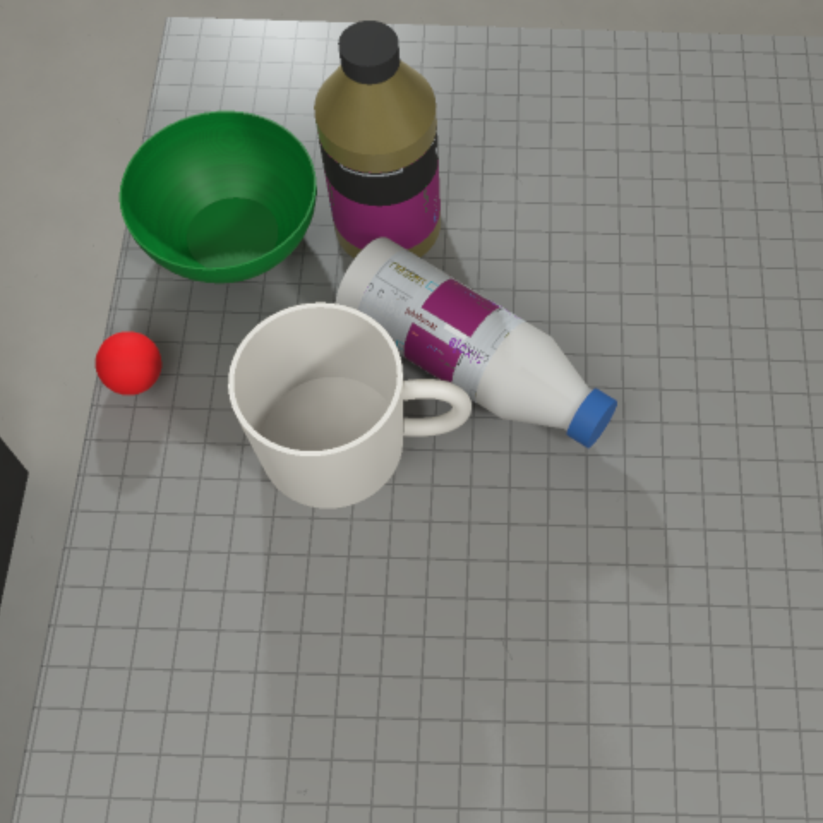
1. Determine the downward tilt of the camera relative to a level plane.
63°
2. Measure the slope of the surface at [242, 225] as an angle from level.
0°
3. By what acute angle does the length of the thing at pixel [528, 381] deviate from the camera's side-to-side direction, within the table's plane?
36°
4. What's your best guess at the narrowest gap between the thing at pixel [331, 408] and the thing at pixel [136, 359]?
0.061 meters
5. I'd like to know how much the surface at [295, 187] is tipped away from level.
55°
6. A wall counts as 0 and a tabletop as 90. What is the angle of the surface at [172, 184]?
37°
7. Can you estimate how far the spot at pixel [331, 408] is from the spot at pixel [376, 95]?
0.172 meters
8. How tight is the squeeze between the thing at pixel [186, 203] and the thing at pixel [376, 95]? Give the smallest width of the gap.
0.005 meters
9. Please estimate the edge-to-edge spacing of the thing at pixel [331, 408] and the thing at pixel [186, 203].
0.055 meters
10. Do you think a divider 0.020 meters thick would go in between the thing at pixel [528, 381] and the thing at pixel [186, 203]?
yes
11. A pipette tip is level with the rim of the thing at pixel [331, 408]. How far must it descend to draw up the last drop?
0.070 meters
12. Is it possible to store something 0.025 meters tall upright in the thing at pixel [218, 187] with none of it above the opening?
yes
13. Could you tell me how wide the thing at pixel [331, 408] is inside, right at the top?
0.081 meters
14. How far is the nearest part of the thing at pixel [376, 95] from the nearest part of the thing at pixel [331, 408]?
0.074 meters
